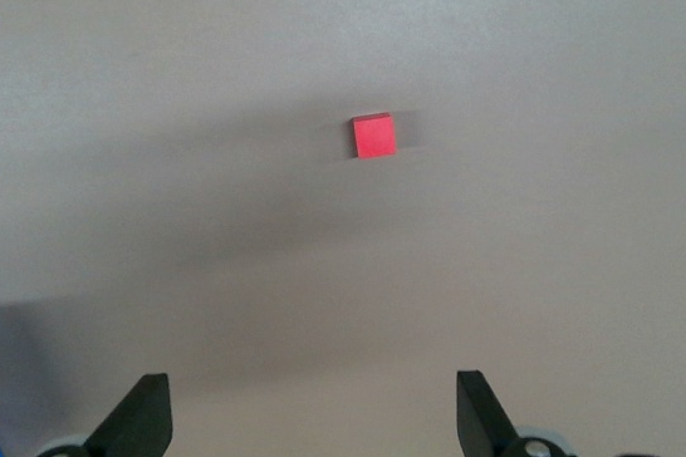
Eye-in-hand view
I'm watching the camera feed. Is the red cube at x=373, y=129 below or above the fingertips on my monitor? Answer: above
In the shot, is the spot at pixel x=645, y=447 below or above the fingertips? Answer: below
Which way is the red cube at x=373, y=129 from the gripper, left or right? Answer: right
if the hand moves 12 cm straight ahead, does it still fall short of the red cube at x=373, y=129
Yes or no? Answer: yes
